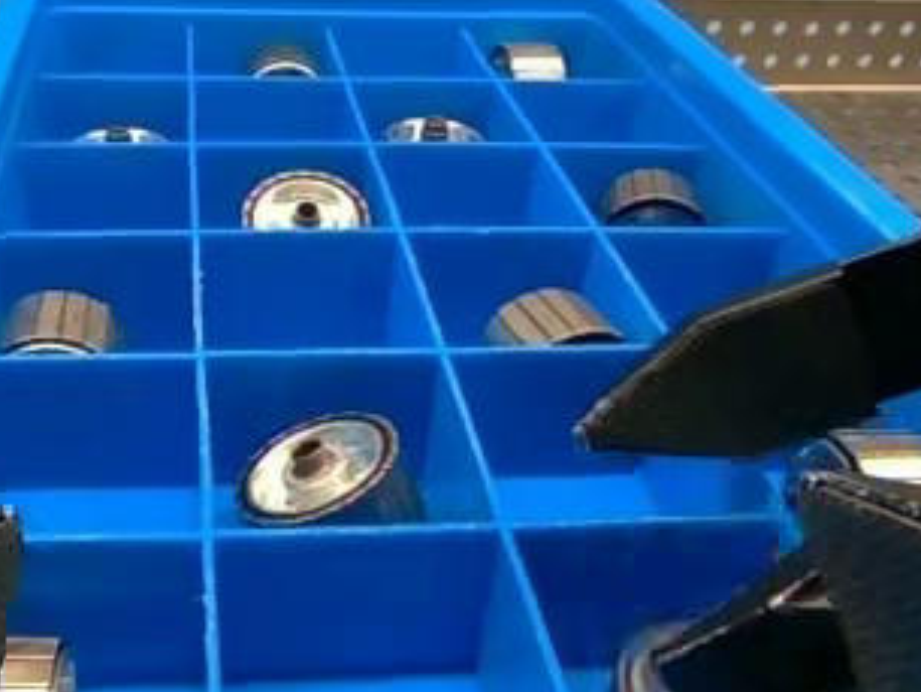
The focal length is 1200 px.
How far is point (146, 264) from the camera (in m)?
0.275
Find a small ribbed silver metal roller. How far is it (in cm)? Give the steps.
Location: (49, 321)
Opposite edges: (7, 321), (113, 321)
Apparent size = 113 - 7 = 106 px
True size ≈ 2.2 cm
Depth = focal length · true size / apparent size = 1200 · 2.2 / 106 = 24.9 cm
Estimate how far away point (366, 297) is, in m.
0.291
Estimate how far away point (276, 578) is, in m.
0.203
